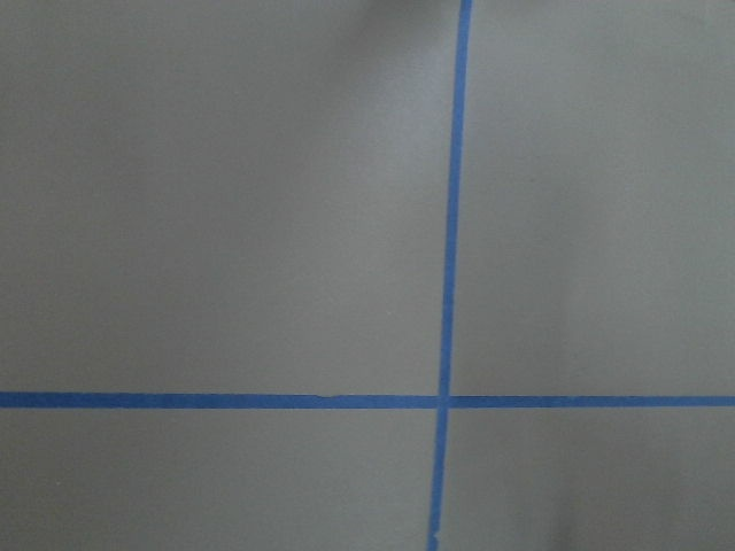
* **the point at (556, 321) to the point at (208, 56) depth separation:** 3 inches
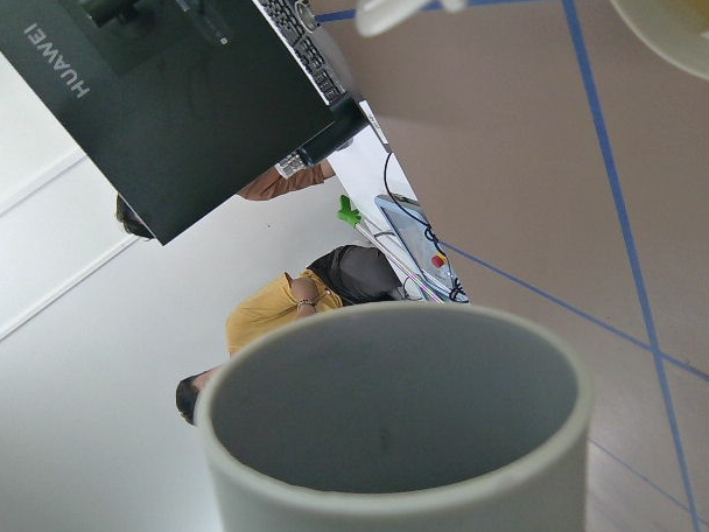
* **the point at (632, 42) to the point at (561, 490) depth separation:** 10 inches
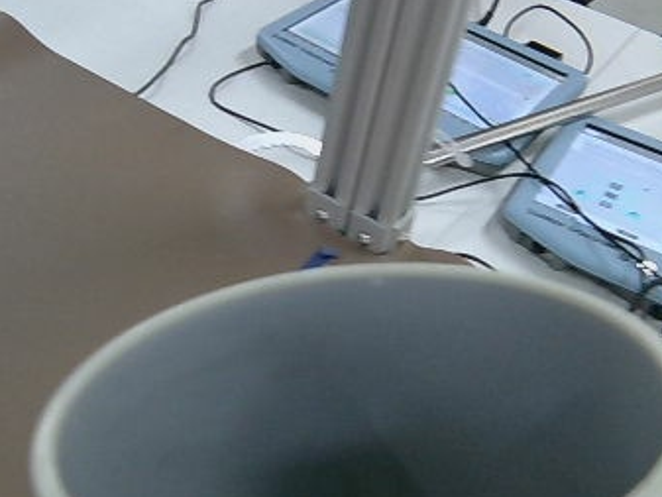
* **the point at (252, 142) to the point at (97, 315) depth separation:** 12 inches
